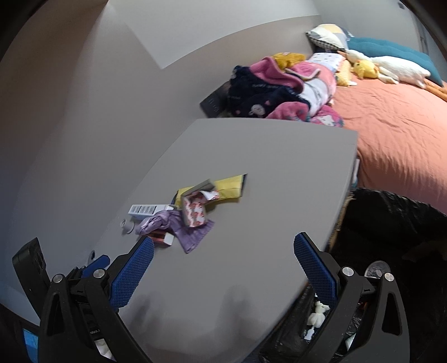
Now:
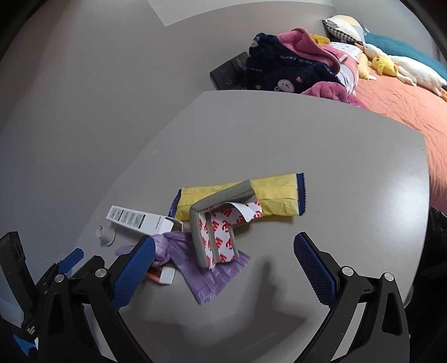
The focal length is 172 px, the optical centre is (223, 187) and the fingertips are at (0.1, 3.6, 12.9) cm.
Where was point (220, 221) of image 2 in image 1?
[197, 202]
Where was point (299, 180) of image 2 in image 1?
[243, 177]
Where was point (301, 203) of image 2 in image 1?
[242, 190]
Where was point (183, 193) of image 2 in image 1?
[179, 191]
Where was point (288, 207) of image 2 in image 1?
[234, 192]
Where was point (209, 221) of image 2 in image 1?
[191, 203]
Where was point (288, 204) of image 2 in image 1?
[234, 191]
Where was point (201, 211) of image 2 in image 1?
[186, 196]
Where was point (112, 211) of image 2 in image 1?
[133, 208]
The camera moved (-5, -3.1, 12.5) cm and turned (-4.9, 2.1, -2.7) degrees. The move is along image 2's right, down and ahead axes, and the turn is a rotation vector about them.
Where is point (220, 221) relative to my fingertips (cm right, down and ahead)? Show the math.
Match in image 1: (197, 202)
Lens distortion: small
Corrected for the turn = (197, 202) rotated by (4.9, -2.1, 2.7) degrees = (190, 186)
Shift in y = 186 - 221 = -35 px
Pixels from centre = 186 - 187 = -1 px
Depth = (focal length * move down - pixels from centre * move ahead) / shift = (172 * (-3.1) - (-1) * 12.5) / (-35) = (-533.2 - (-12.5)) / (-35) = -520.7 / (-35) = 14.9 cm
Right of the camera = (x - centre x) * depth / focal length = (220 - 223) * 14.9 / 172 = -0.3 cm
Down from the camera = (y - centre y) * depth / focal length = (221 - 187) * 14.9 / 172 = 2.9 cm
Offset = (right, down, depth) - fingertips = (-0.3, 2.9, 14.9) - (0.1, 3.6, 12.9) = (-0.4, -0.7, 2.0) cm
Between the fingers? no
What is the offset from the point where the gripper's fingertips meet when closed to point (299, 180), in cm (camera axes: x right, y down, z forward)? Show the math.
Match in image 1: (243, 177)
Lens distortion: too large to triangulate
Estimated depth: about 15.5 cm
Right of the camera: about 7.3 cm
Down from the camera: about -0.7 cm
Offset = (right, down, depth) - fingertips = (7.3, -0.7, 15.5) - (0.1, 3.6, 12.9) = (7.2, -4.3, 2.6) cm
Between the fingers? no
